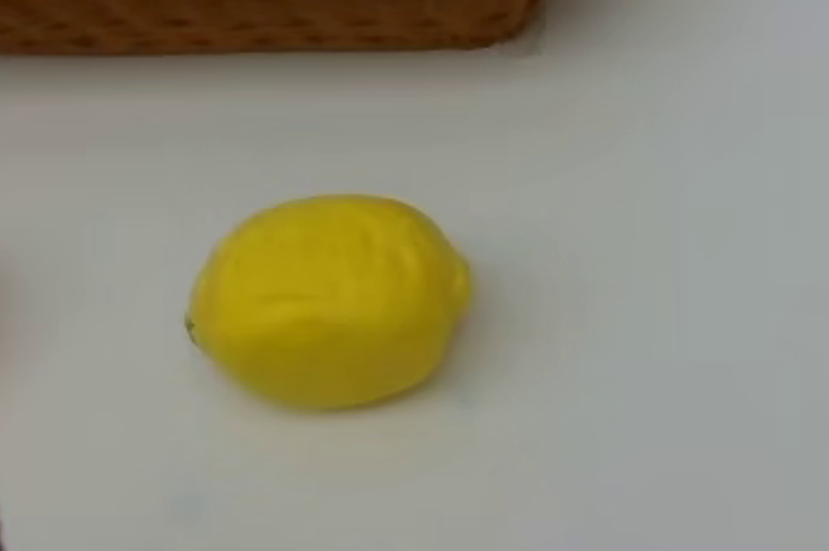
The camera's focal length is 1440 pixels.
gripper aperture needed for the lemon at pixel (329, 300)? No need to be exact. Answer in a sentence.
I'd estimate 8 cm.
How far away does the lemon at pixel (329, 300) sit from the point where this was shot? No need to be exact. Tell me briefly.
Roughly 42 cm from the viewpoint.
